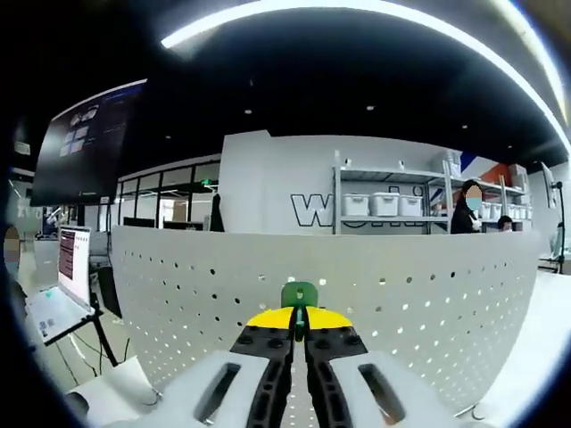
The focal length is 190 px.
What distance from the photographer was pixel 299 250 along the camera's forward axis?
0.496 ft

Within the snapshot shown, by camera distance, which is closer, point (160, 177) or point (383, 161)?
point (383, 161)

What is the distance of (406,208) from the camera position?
6.252ft

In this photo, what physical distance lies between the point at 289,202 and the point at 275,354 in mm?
2606

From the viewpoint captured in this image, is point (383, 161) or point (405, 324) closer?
point (405, 324)

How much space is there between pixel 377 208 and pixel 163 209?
4237mm

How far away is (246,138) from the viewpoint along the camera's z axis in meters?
2.645

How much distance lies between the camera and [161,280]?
0.175 m

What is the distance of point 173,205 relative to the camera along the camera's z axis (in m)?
3.498

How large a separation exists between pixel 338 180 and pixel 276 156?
1.154m

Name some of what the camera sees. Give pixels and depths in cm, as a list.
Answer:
- hook (299, 294): 12.0 cm

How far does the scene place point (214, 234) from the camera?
6.46 inches

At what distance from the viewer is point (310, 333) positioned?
2.91 inches

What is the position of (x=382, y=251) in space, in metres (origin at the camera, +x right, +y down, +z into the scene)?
(0.069, 0.027, 0.141)

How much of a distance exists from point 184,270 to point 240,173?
2628 mm

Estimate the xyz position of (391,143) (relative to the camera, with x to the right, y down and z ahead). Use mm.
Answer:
(1488, -1197, 2536)

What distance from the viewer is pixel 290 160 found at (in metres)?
2.677

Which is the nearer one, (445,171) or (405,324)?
(405,324)
